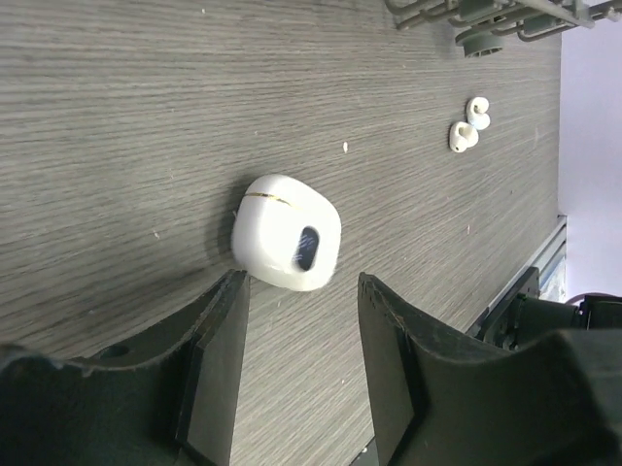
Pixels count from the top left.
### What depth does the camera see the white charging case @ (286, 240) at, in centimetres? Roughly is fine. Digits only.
15

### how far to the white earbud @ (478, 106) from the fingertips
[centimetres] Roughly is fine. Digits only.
26

